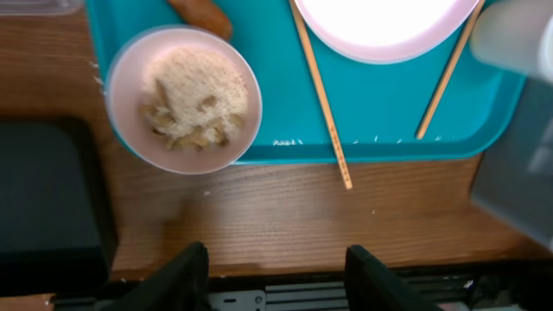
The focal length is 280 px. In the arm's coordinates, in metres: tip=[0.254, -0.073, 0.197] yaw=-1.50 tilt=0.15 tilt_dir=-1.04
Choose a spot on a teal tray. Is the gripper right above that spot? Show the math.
Teal tray: pixel (378, 94)
Spot straight below the gripper: (250, 123)
Offset right in the picture ≈ 0.135 m
Offset up in the picture ≈ 0.018 m
Picture right, in the arm's axes = (cos(yaw), sin(yaw)) = (cos(-1.50), sin(-1.50)) = (0.071, -0.997)
Picture up, in the arm's axes = (-sin(yaw), cos(yaw)) = (0.997, 0.071)
Move = offset right × picture right + offset up × picture up = 0.135 × (0.071, -0.997) + 0.018 × (0.997, 0.071) = (0.028, -0.133) m
Goal = tip + move = (0.254, -0.073) + (0.028, -0.133) = (0.282, -0.206) m
Distance to move = √(0.028² + (-0.133)²) = 0.136 m
Lined up (within 0.02 m)? 0.136 ≥ 0.02, so no
